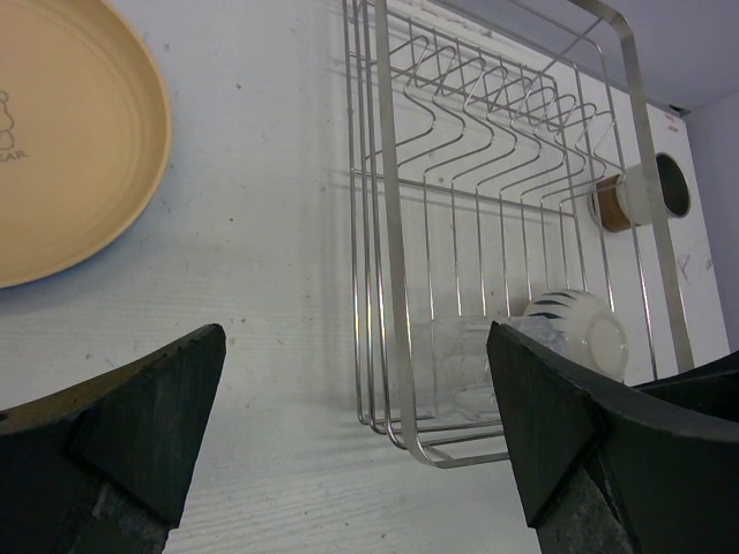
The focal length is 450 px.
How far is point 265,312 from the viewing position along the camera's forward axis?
32.5 centimetres

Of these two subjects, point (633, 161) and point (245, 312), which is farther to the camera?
point (633, 161)

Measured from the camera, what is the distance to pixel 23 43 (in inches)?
10.11

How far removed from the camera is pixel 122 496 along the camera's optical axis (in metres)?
0.092

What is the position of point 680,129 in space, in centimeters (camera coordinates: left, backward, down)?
(-50.3, -73.7, -24.9)

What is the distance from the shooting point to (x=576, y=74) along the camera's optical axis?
54.2cm

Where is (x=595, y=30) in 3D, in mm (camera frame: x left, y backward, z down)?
(-279, -568, -319)

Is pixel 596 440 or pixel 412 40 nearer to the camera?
pixel 596 440

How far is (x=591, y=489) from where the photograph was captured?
8.4 cm

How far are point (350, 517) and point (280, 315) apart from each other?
0.515ft

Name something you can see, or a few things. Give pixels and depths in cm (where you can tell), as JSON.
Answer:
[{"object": "dish rack", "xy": [387, 208]}, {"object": "white cup", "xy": [583, 329], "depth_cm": 38.2}]

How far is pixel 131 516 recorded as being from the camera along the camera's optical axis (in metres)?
0.095

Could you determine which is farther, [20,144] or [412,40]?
[412,40]

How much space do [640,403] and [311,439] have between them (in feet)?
0.914

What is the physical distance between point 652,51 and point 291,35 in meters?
0.526

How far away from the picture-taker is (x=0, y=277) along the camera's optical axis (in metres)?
0.222

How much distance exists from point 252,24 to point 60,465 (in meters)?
0.381

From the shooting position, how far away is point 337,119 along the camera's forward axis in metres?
0.391
